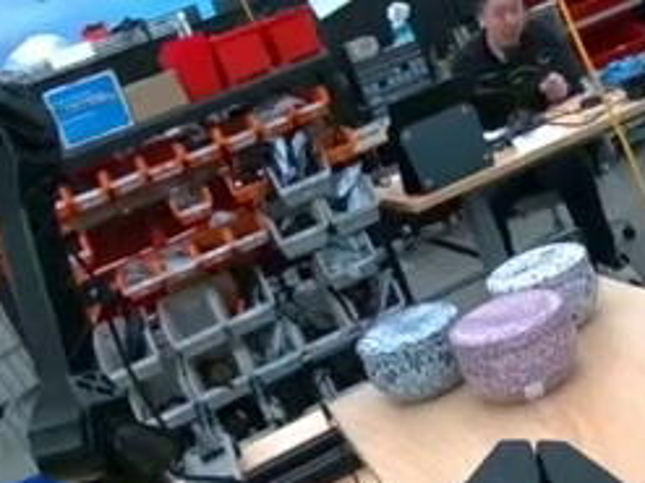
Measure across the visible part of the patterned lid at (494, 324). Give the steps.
Real size ≈ 5.8 cm
Edge pixels: (452, 339), (561, 303)
Size in pixels = √((561 − 452)² + (339 − 303)²) = 115 px
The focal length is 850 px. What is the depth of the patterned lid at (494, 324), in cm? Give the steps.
Distance = focal length × real size / size in pixels = 850 × 5.8 / 115 = 42.9 cm
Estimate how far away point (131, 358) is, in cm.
227.3
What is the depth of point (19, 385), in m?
2.629
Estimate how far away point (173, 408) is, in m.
2.266
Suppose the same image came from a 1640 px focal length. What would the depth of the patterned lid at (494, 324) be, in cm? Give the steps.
Distance = focal length × real size / size in pixels = 1640 × 5.8 / 115 = 82.7 cm
